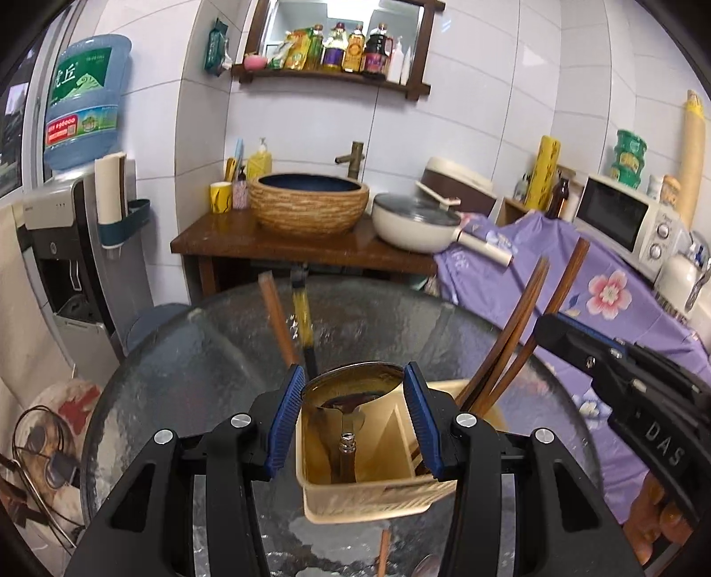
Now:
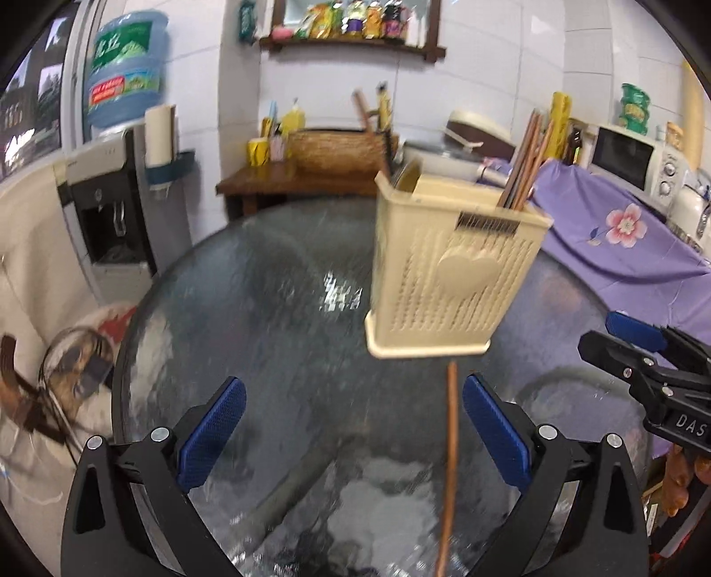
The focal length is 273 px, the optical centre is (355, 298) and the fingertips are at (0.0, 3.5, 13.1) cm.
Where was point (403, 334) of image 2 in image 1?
[337, 514]
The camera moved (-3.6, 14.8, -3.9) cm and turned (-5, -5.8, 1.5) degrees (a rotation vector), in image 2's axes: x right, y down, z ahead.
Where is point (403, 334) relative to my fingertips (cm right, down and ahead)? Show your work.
In image 1: (337, 514)
Lens distortion: too large to triangulate
Depth by eye ≈ 24.7 cm
Right of the camera = (x - centre x) · depth / focal length = (403 - 355) · 24.7 / 273 = 4.3 cm
Down from the camera = (y - centre y) · depth / focal length = (334 - 298) · 24.7 / 273 = 3.3 cm
From the fingertips = (right, down, depth) - fingertips = (4.3, 3.3, 24.7) - (0.0, 3.5, 13.1) = (4.3, -0.2, 11.6) cm
Between the fingers? no
